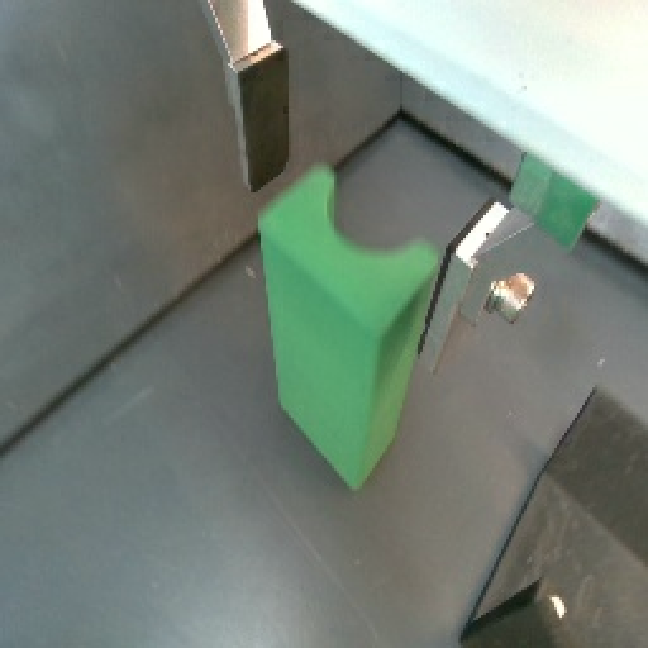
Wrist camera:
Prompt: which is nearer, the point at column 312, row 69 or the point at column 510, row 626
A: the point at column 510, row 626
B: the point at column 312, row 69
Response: A

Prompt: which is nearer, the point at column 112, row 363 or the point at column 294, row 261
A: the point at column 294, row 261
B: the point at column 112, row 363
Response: A

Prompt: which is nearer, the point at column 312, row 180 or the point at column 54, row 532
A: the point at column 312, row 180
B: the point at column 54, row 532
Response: A

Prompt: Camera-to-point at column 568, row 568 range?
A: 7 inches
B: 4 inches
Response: A

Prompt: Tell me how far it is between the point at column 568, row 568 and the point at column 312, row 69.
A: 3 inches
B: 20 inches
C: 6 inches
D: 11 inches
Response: D

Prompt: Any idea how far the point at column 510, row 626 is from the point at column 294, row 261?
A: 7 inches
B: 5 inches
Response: B

